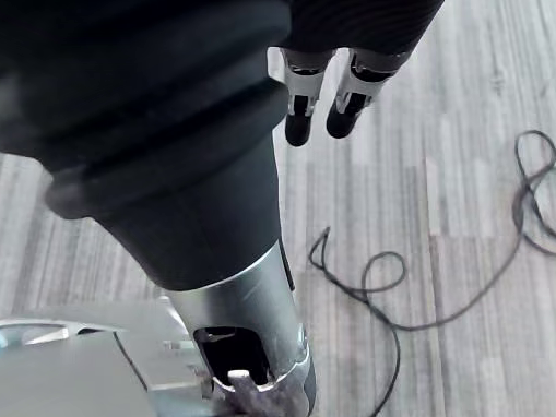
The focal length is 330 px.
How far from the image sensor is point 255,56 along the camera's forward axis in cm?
10.2

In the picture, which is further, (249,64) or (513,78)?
(513,78)

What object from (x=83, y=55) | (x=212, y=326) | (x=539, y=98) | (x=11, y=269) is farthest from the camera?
(x=539, y=98)

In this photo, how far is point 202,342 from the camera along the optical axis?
0.16 m

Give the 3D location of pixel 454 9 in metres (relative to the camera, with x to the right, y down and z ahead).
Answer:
(0.418, -0.471, 0.813)

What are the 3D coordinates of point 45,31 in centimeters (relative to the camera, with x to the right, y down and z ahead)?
(-5.8, -4.4, 8.0)

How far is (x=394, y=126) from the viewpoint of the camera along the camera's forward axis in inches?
27.82

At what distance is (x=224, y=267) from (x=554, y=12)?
3.549 feet

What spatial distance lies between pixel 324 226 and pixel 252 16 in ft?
1.82

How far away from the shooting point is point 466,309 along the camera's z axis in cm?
58.8

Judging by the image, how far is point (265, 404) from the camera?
7.32 inches

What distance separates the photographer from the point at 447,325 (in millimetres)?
578

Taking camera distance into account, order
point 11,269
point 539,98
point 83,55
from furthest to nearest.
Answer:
point 539,98 → point 11,269 → point 83,55

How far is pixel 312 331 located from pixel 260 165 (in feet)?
1.67

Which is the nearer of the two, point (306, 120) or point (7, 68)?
point (7, 68)

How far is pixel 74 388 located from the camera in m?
0.20

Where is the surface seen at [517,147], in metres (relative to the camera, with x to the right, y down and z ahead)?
(0.484, -0.122, 0.698)

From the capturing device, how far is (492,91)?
2.436ft

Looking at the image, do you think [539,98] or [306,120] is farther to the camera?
[539,98]

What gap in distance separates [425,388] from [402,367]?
0.04m

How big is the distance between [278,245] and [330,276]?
1.549ft

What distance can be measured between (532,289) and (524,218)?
0.13 m

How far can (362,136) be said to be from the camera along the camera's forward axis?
696 mm
